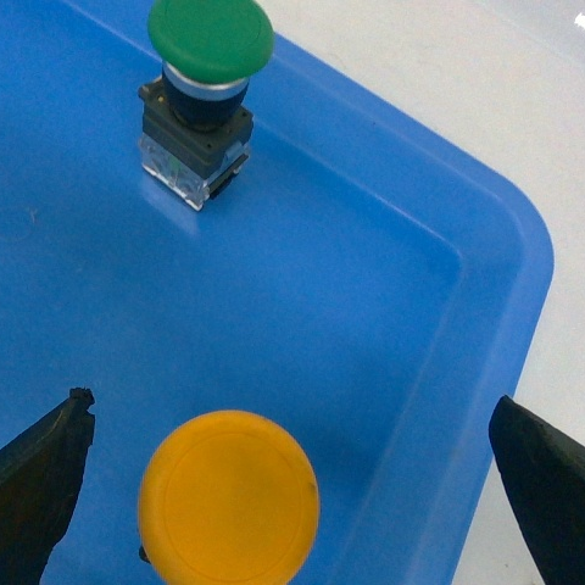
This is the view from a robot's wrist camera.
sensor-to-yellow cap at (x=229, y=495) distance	99 mm
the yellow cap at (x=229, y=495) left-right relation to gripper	left
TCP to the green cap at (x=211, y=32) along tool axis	87 mm
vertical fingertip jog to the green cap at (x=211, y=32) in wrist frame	up 69 mm
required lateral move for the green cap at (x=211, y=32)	left
